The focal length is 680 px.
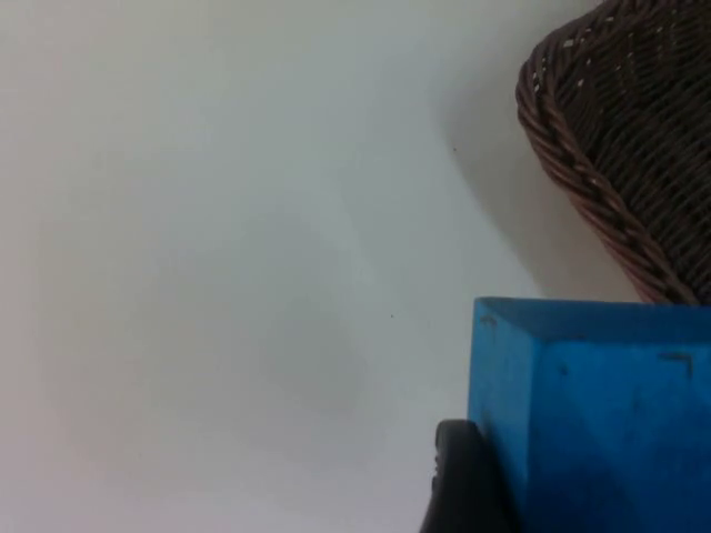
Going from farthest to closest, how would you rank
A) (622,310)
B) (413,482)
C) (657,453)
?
(413,482) → (622,310) → (657,453)

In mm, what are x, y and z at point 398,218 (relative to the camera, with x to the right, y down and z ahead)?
(19, -30, 339)

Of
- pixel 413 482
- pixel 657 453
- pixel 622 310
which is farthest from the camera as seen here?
pixel 413 482

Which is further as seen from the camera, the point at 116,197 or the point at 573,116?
the point at 116,197

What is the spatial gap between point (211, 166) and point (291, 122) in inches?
1.85

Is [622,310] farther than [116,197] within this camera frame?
No

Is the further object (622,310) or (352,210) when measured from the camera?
(352,210)

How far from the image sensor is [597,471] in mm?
88

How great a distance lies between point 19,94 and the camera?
36.3 centimetres

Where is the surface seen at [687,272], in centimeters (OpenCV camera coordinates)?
(14.7, -0.3, 31.0)

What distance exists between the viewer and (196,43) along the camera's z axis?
1.206 feet

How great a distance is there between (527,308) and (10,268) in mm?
297

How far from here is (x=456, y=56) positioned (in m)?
0.36

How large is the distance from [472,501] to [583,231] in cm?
27.0

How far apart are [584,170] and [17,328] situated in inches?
10.60

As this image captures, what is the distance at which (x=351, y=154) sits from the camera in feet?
1.14

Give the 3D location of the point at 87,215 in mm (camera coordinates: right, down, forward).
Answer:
(-137, -32, 345)

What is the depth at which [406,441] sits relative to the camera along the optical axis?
12.24 inches

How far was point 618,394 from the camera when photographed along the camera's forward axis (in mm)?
87

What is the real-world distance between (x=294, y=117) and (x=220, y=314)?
0.11m

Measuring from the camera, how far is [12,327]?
33.1 cm

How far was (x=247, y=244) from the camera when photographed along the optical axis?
0.34m
